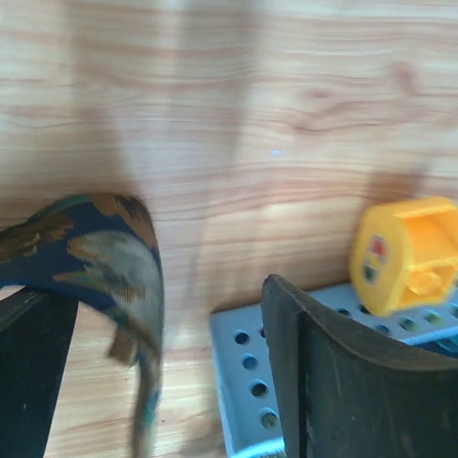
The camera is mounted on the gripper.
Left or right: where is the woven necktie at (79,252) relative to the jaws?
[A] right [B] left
B
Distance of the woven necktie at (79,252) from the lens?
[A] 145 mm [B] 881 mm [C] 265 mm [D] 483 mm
A
